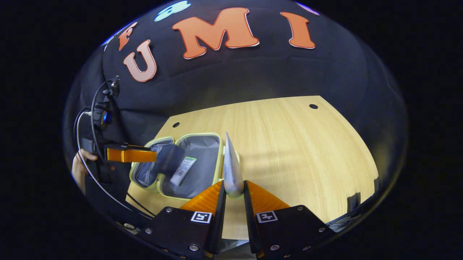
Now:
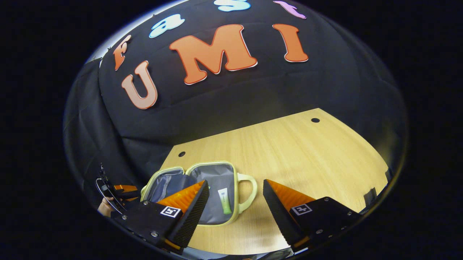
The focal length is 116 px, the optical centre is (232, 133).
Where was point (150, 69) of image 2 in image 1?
[151, 46]
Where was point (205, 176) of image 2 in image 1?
[194, 147]
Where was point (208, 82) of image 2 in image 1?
[207, 57]
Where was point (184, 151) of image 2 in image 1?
[178, 122]
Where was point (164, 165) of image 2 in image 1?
[157, 136]
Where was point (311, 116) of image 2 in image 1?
[310, 102]
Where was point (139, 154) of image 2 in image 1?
[135, 126]
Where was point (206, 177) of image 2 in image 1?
[195, 148]
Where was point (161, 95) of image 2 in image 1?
[160, 68]
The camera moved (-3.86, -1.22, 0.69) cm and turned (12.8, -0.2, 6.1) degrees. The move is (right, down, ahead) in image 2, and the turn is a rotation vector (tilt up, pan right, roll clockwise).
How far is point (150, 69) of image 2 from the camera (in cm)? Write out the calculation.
Match in image 1: (151, 46)
Lens distortion: too large to triangulate
Depth ≈ 38.9 cm
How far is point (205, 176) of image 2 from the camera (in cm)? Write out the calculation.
Match in image 1: (194, 147)
Lens distortion: too large to triangulate
Depth ≈ 45.5 cm
